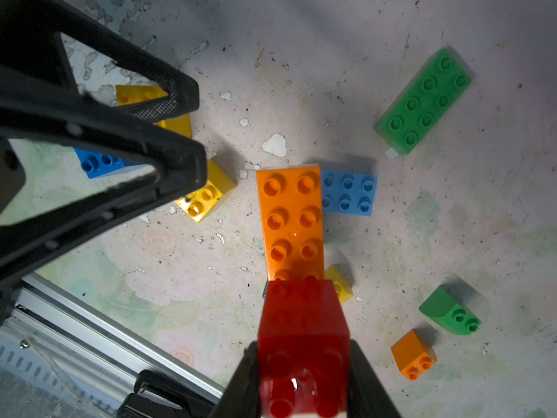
Between pixel <374, 56> and pixel <212, 295>, the one lying at greater depth is pixel <212, 295>.
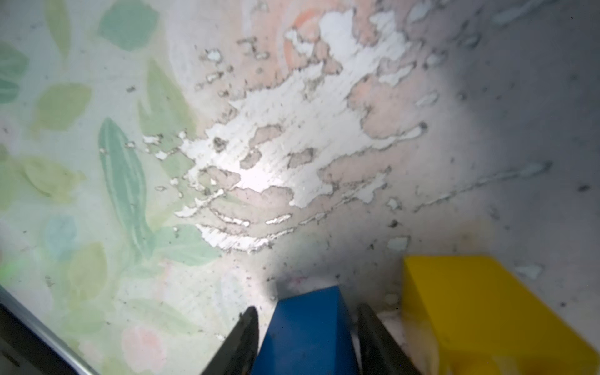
Between pixel <258, 38> and pixel <141, 348>, the one lying at greater depth is pixel <141, 348>.
